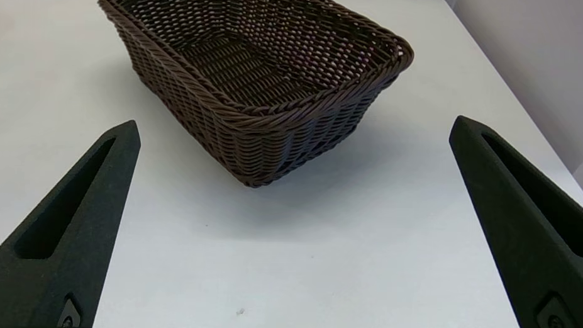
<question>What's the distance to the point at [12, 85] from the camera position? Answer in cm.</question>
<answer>42.4 centimeters</answer>
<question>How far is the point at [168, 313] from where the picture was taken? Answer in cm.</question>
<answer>24.7 centimeters</answer>
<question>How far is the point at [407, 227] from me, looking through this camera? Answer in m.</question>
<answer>0.310 meters</answer>
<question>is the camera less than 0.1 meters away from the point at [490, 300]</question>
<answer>no</answer>
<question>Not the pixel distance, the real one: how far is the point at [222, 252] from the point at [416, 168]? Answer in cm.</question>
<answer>18.2 centimeters</answer>
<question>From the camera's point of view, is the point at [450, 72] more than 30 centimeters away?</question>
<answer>yes</answer>
